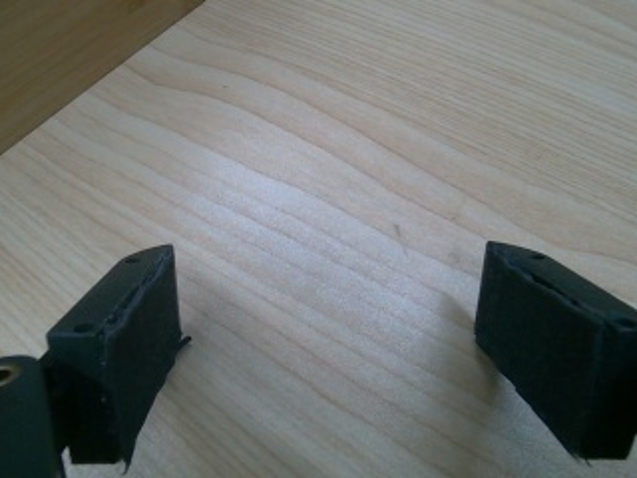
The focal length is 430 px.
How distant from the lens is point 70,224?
0.114 m

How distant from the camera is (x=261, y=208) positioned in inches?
4.75

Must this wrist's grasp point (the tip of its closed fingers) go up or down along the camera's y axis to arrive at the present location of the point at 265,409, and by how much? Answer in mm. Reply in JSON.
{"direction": "down", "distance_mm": 31}

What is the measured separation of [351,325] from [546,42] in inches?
5.24

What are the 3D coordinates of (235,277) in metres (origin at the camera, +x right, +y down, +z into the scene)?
(-0.021, 0.010, 0.109)

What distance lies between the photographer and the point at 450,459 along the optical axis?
0.301 ft

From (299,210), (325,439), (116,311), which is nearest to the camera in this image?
(116,311)

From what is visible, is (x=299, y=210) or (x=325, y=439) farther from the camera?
(x=299, y=210)

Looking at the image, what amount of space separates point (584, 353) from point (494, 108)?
10.2 centimetres

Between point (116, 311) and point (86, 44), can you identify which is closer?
point (116, 311)

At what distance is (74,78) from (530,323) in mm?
145

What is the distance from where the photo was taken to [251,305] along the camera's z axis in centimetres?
10.6

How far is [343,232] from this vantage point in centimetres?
11.8

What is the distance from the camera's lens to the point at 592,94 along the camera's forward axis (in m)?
0.151

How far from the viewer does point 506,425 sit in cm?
9.6

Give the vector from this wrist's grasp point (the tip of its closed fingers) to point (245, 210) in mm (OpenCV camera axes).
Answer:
(-22, -15, 7)

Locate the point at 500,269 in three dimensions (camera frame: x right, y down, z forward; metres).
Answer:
(0.034, 0.006, 0.083)

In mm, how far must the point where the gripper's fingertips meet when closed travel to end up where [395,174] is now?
37

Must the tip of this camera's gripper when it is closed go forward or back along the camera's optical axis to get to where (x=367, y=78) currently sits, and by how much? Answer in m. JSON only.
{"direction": "forward", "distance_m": 0.037}

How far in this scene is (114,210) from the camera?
11.8cm

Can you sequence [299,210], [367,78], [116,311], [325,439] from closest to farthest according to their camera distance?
[116,311] < [325,439] < [299,210] < [367,78]

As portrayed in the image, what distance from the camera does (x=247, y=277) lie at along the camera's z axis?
0.110 m

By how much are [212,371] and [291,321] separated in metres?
0.022

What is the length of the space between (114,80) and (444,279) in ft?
0.409

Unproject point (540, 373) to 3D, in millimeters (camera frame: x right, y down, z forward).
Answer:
(36, 22, 73)

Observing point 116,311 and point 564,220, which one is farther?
point 564,220

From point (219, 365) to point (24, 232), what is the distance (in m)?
0.067
